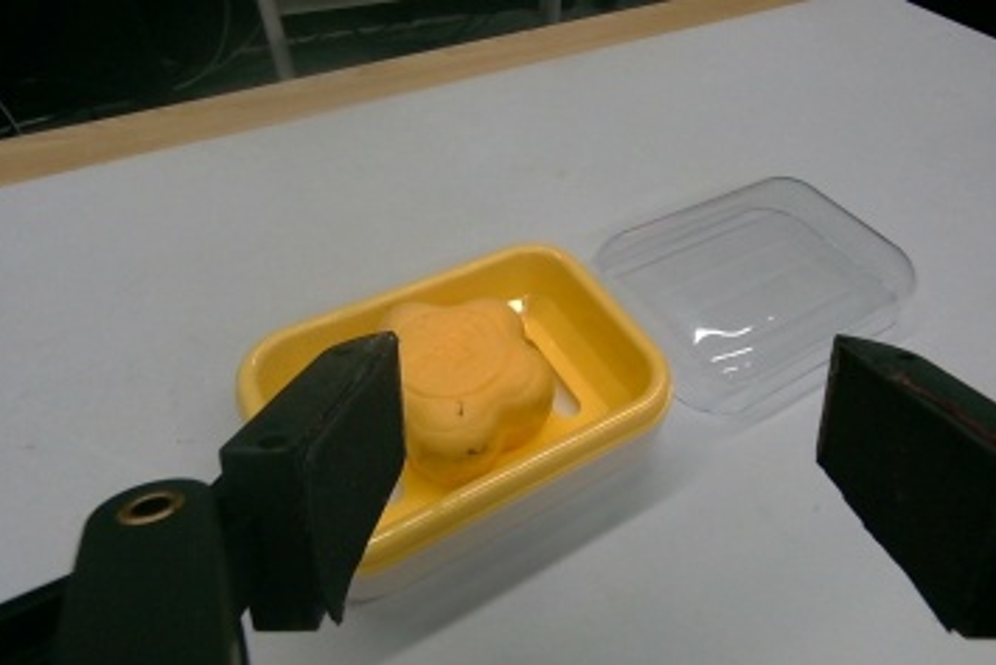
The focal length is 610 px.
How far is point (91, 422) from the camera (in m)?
0.22
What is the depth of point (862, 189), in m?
0.35
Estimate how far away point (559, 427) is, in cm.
22.1
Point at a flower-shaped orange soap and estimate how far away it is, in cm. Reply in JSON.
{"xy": [475, 371], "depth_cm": 18.9}
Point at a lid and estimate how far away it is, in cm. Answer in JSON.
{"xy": [756, 273], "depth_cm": 29.4}
